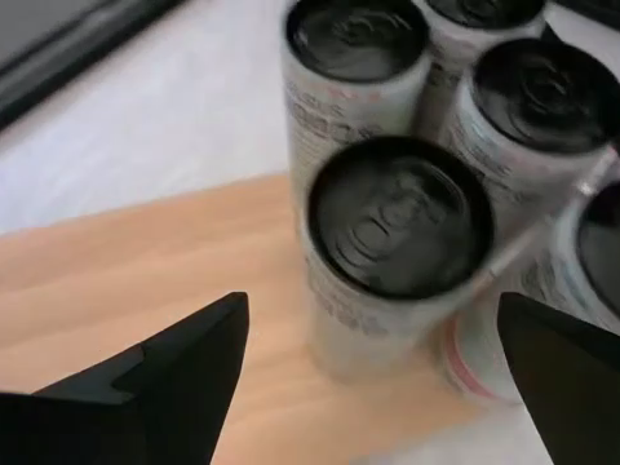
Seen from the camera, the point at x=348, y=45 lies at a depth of 6 inches.
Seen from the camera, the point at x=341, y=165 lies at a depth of 5 inches.
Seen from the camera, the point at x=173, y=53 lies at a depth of 17 inches.
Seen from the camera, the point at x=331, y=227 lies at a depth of 5 inches.
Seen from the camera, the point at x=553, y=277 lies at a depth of 5 inches.
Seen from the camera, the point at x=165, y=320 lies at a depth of 10 inches.
